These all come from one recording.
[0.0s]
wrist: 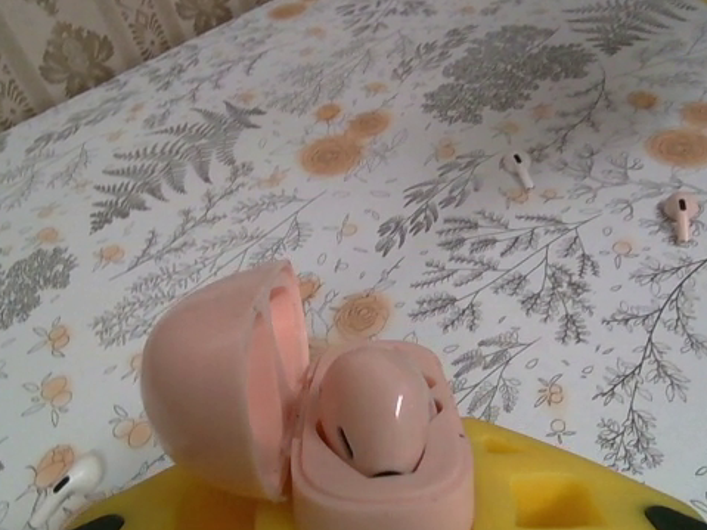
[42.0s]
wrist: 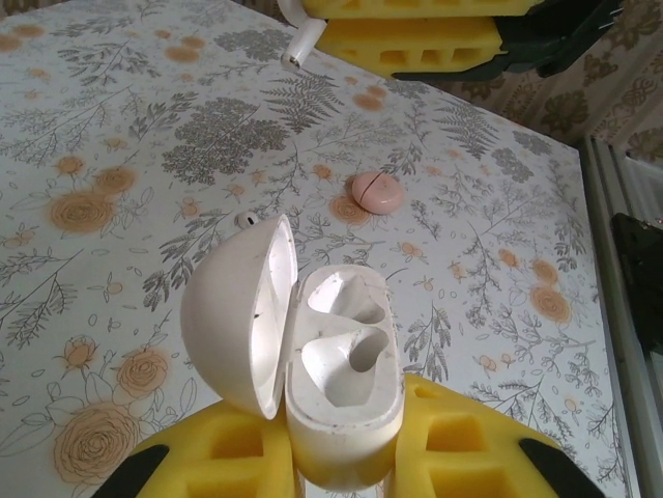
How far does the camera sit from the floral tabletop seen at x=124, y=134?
373 mm
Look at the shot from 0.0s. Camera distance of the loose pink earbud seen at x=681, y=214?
286 mm
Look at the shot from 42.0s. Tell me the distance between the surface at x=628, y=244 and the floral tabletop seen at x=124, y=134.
540 mm
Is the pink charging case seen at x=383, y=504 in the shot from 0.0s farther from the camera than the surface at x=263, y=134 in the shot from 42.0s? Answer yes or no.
No
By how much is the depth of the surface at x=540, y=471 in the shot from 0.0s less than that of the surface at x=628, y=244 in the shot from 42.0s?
377 mm
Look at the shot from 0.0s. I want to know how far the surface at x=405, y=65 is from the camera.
461 mm
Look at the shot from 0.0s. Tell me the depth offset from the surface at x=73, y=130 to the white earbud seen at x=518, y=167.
-143 mm
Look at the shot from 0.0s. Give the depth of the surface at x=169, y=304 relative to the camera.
320 mm
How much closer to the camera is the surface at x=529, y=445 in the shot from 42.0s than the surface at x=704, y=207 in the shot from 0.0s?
242 mm
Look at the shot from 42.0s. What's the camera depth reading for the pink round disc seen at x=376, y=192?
379 mm
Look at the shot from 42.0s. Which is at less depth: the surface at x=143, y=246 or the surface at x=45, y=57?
The surface at x=143, y=246
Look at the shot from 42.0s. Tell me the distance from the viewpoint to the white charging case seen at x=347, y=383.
72 mm
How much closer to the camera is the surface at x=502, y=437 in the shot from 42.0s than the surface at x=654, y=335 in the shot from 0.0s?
192 mm
